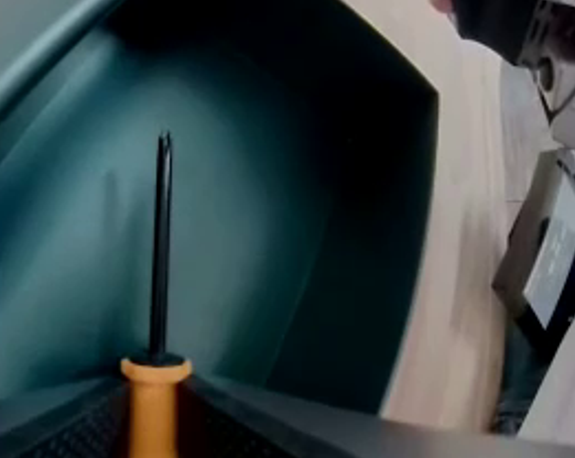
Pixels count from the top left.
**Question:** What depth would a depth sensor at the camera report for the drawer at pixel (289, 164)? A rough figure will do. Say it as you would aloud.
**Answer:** Sixteen centimetres

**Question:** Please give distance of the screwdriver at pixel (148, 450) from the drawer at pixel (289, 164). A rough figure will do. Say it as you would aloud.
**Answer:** Thirteen centimetres

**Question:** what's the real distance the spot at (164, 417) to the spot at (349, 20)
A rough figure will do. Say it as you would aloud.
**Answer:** Sixteen centimetres

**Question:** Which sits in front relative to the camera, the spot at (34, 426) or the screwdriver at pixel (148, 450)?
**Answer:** The spot at (34, 426)

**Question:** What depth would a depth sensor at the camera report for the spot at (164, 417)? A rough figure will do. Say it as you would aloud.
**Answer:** Nine centimetres

